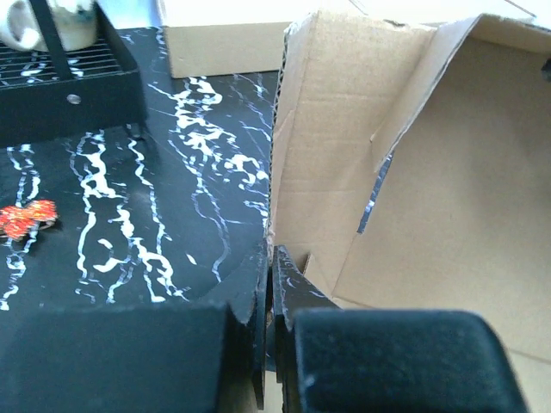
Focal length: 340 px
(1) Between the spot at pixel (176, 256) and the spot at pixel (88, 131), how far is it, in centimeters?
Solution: 15.2 centimeters.
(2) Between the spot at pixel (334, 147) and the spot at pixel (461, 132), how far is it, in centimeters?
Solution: 6.8 centimeters.
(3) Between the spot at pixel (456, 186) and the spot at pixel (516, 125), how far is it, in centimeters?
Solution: 4.2 centimeters.
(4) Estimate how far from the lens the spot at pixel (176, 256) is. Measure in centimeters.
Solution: 25.9 centimeters.
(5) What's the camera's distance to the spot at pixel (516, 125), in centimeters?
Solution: 16.7 centimeters.
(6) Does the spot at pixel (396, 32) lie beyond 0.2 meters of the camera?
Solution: No.
